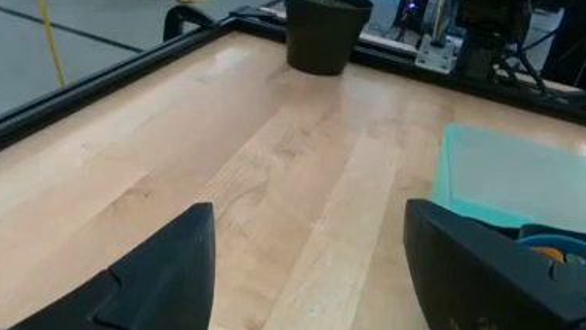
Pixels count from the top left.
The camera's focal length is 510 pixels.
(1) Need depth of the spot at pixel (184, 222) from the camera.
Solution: approx. 0.094 m
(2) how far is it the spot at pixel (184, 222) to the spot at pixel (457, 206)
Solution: approx. 0.404 m
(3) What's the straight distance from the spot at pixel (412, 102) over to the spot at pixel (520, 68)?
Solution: approx. 0.242 m
